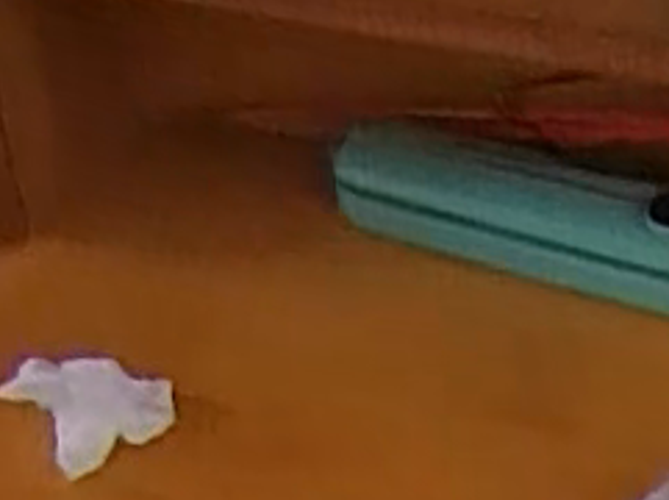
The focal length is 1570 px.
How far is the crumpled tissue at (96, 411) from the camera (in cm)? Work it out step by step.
Edges: (0, 393), (174, 393)
Physical span ≈ 10.0 cm
Span in the image = 174 - 0 = 174 px
Distance from the camera = focal length * physical span / span in the image = 1570 * 10.0 / 174 = 90.2 cm
